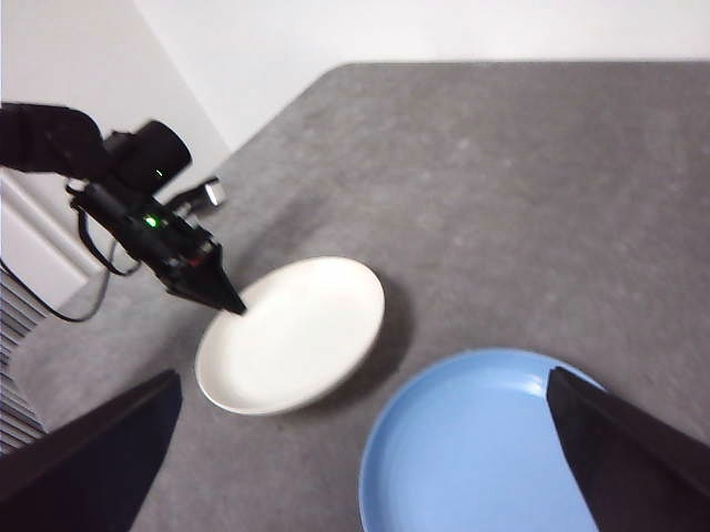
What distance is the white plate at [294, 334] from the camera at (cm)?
52.4 cm

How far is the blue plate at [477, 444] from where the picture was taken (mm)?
386 mm

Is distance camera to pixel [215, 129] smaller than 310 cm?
Yes

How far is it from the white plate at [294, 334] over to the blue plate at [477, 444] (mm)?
222 mm

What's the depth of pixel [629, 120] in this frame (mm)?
578 mm

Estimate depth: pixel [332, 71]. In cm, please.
98.1 cm

